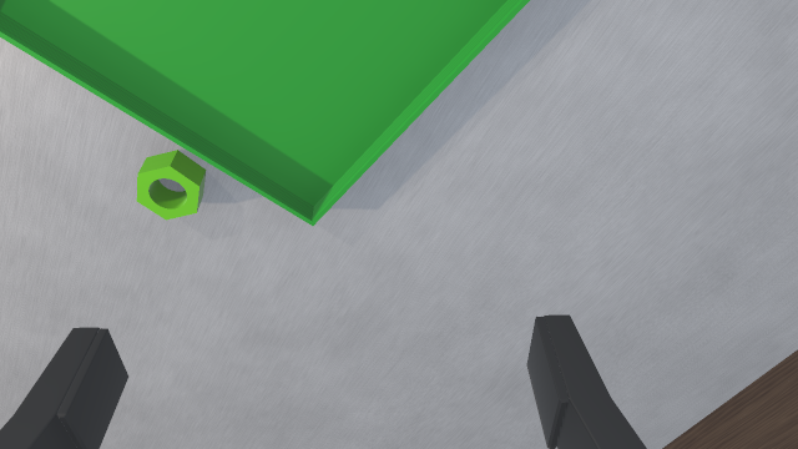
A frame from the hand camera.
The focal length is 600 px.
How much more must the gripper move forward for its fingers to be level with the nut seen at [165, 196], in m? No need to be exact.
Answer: 0.21 m.
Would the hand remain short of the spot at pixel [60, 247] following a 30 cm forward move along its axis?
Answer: No.
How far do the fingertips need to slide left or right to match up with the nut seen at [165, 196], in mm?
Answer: 113 mm left.
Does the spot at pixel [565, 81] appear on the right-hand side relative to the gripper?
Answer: Yes.
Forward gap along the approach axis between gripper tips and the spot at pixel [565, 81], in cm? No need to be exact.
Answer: 22 cm.
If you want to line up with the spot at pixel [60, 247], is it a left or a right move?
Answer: Left.
